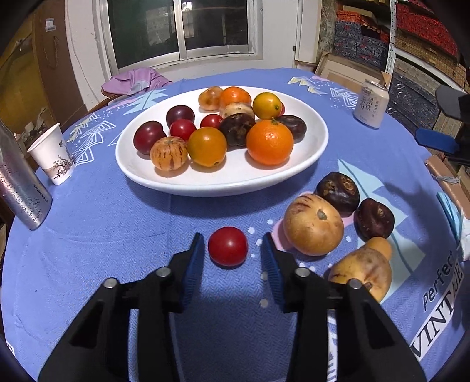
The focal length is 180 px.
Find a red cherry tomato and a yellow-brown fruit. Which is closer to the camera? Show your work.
Red cherry tomato: at (228, 246), depth: about 10.8 cm
Yellow-brown fruit: at (362, 272), depth: about 7.7 cm
Depths: 7.7 < 10.8
Closer to the camera: yellow-brown fruit
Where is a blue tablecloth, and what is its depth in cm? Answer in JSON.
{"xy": [117, 229], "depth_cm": 14.2}
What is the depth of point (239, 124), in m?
0.171
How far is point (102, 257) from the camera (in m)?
0.123
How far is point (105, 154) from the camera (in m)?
0.228
